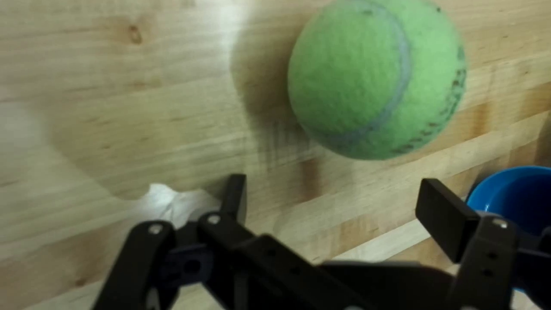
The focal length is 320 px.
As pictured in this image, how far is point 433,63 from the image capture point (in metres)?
0.092

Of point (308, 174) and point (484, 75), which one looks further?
point (484, 75)

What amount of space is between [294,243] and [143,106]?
0.376 feet

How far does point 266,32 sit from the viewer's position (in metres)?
0.138

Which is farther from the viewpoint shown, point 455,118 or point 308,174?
point 455,118

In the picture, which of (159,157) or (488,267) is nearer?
(488,267)

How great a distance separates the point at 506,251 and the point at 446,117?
0.043 meters

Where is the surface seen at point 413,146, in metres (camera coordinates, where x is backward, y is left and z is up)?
(-0.108, -0.047, 0.003)

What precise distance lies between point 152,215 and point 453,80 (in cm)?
13.0

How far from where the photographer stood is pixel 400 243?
0.772 ft

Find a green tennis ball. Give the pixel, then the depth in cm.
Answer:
[376, 79], 9.3 cm

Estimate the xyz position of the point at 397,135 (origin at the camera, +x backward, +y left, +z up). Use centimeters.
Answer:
(-10.2, -3.9, 0.6)

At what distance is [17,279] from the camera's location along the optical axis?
0.421 feet

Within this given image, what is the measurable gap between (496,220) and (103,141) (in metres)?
0.153

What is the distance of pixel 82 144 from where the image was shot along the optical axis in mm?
122

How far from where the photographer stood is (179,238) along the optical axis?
10.9 cm

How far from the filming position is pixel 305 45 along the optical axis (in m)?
0.108

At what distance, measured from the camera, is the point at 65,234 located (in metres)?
0.131
